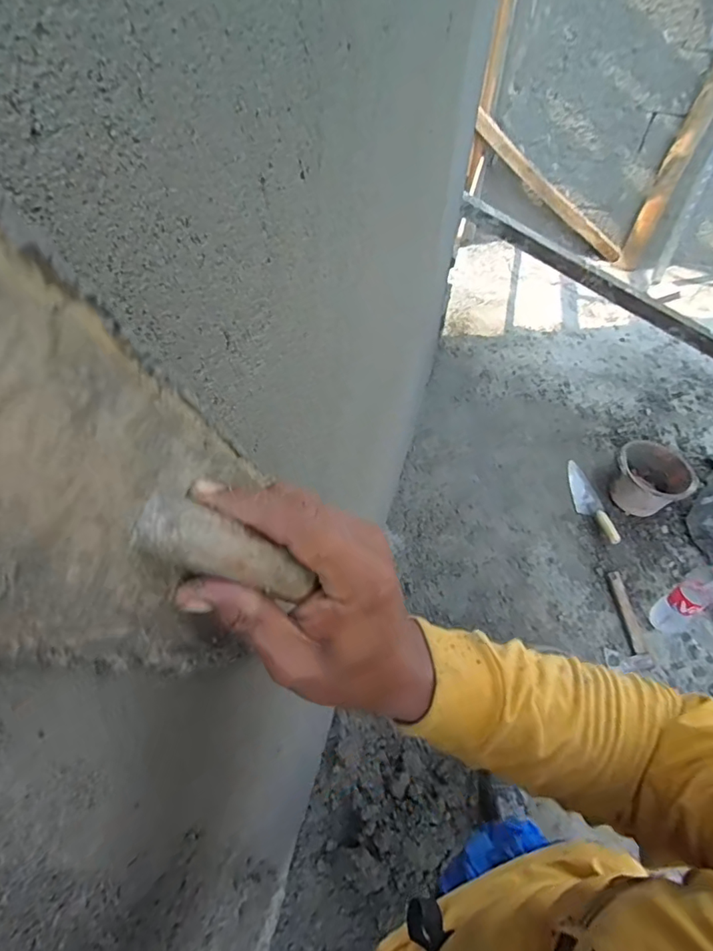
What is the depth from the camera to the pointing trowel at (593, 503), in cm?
172.4
